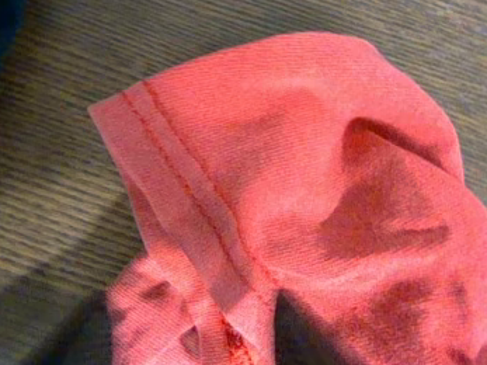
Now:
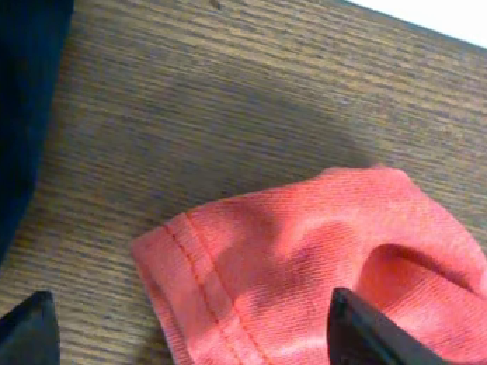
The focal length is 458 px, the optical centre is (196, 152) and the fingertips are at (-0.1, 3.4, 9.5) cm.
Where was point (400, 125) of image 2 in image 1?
[395, 6]
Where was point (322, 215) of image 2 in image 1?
[279, 76]
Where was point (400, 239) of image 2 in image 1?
[366, 108]
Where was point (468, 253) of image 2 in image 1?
[435, 122]
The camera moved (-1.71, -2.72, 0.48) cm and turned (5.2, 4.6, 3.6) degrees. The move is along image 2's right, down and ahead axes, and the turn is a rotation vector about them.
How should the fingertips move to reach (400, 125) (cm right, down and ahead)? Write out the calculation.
Match in image 1: (395, 6)
Lens distortion: small
With the camera's turn undone = (395, 6) rotated by (-5.2, -4.6, -3.6) degrees = (341, 44)
Shift in y = 44 - 125 = -81 px
Pixels from centre = 44 - 152 = -108 px
Depth = (focal length · move down - pixels from centre · move ahead) / shift = (458 · (-2.72) - (-108) · 0.48) / (-81) = (-1245.76 - (-51.84)) / (-81) = -1193.92 / (-81) = 14.7 cm
Right of the camera = (x - centre x) · depth / focal length = (400 - 196) · 14.7 / 458 = 6.5 cm
Down from the camera = (y - centre y) · depth / focal length = (125 - 152) · 14.7 / 458 = -0.9 cm
Offset = (right, down, depth) - fingertips = (6.5, -0.9, 14.7) - (-0.1, 3.4, 9.5) = (6.6, -4.3, 5.2) cm
Is that point where the fingertips would close? no
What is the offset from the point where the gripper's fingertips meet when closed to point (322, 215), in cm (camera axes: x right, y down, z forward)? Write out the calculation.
Match in image 1: (279, 76)
Lens distortion: small
With the camera's turn undone = (279, 76) rotated by (-5.2, -4.6, -3.6) degrees = (237, 115)
Shift in y = 115 - 215 = -100 px
Pixels from centre = 115 - 152 = -37 px
Depth = (focal length · move down - pixels from centre · move ahead) / shift = (458 · (-2.72) - (-37) · 0.48) / (-100) = (-1245.76 - (-17.76)) / (-100) = -1228 / (-100) = 12.3 cm
Right of the camera = (x - centre x) · depth / focal length = (322 - 196) · 12.3 / 458 = 3.4 cm
Down from the camera = (y - centre y) · depth / focal length = (215 - 152) · 12.3 / 458 = 1.7 cm
Offset = (right, down, depth) - fingertips = (3.4, 1.7, 12.3) - (-0.1, 3.4, 9.5) = (3.5, -1.7, 2.8) cm
Is that point where the fingertips would close? no
